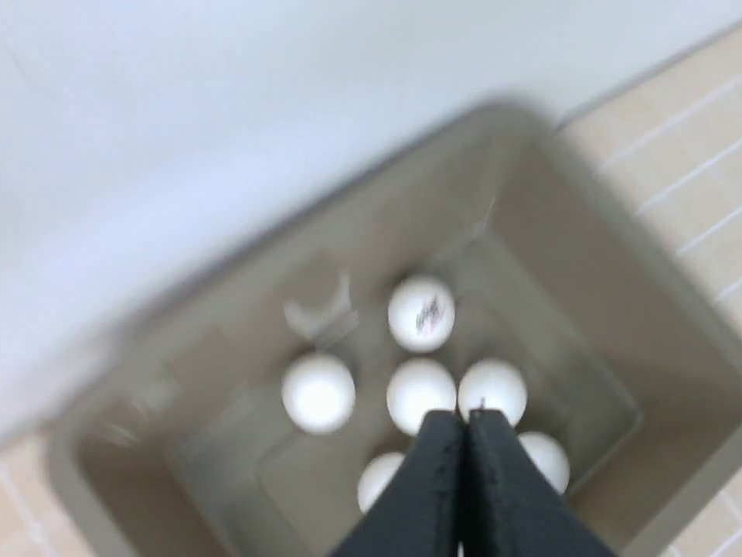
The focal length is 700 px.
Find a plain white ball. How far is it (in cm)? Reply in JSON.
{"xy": [420, 387], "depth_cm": 39.3}
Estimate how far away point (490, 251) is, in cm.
45.6
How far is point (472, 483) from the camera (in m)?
0.096
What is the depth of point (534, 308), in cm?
45.0
